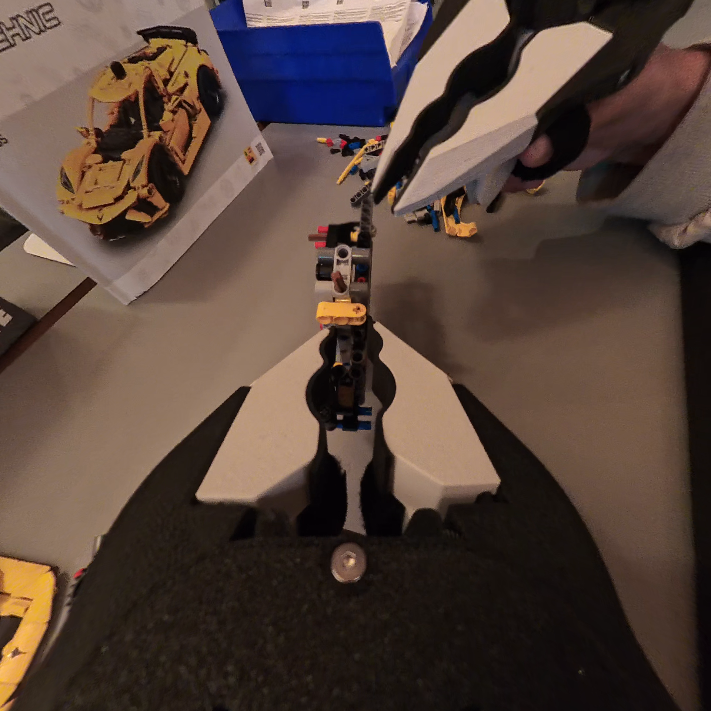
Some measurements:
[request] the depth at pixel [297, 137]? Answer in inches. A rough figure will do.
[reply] about 17 in
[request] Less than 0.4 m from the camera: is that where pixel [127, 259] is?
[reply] yes
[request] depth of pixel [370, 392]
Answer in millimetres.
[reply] about 216 mm
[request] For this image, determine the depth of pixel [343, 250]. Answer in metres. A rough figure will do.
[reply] about 0.14 m
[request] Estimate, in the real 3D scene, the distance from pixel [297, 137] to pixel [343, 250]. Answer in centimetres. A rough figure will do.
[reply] about 39 cm
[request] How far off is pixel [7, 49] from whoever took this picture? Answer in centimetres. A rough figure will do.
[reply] about 19 cm
